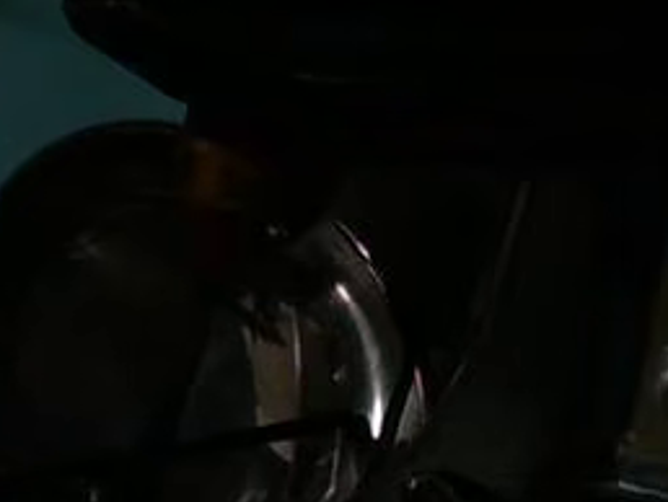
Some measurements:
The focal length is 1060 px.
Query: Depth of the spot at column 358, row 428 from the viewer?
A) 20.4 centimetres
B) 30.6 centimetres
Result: B)
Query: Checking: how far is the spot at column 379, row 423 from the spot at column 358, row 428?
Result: 0.7 centimetres
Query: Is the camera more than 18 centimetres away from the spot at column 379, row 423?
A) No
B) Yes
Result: B)
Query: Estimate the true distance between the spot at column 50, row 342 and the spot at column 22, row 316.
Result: 1.2 centimetres
